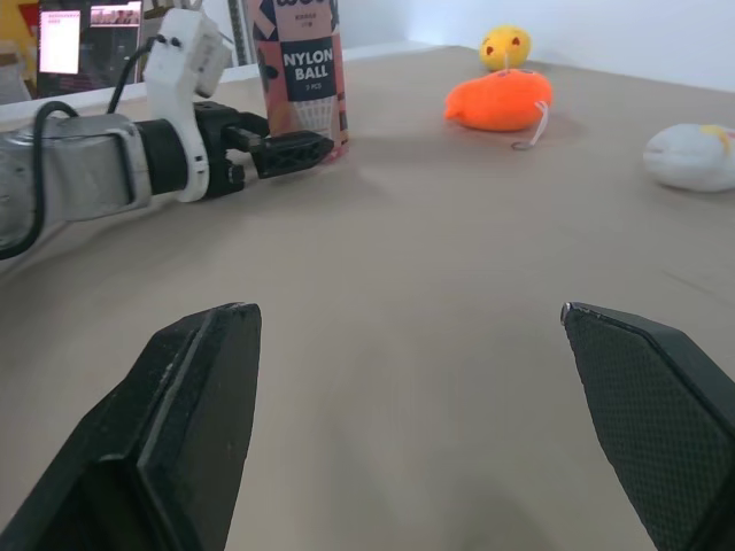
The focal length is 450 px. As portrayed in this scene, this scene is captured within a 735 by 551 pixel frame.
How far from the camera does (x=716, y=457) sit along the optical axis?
5.9 cm

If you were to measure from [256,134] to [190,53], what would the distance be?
0.216 ft

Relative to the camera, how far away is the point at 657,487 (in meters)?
0.07

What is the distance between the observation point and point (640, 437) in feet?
0.24

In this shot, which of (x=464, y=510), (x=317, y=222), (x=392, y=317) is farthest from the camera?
(x=317, y=222)

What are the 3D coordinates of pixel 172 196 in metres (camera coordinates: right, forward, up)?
(-0.149, 0.344, 0.061)

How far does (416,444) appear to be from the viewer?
0.16m

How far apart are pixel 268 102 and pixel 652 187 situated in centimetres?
28.9

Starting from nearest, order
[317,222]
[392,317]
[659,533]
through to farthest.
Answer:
[659,533] < [392,317] < [317,222]

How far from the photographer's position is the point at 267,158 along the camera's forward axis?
33.0cm

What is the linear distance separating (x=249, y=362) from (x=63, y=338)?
0.18 metres

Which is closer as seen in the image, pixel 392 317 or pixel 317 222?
pixel 392 317

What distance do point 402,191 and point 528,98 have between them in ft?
0.54

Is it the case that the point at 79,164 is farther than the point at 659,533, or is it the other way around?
the point at 79,164

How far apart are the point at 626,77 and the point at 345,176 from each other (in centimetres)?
44.3

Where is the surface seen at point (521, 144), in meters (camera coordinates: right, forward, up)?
(0.134, 0.395, 0.116)

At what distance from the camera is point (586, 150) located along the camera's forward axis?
1.230 ft

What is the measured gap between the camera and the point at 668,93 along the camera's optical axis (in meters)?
0.50

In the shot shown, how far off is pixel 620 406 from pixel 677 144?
30.2 centimetres

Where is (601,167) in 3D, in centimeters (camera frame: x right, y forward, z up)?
(17.9, 34.7, 8.5)

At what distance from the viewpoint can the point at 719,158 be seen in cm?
29.2

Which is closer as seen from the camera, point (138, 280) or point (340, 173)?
point (138, 280)

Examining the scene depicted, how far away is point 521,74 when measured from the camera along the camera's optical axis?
0.40 metres
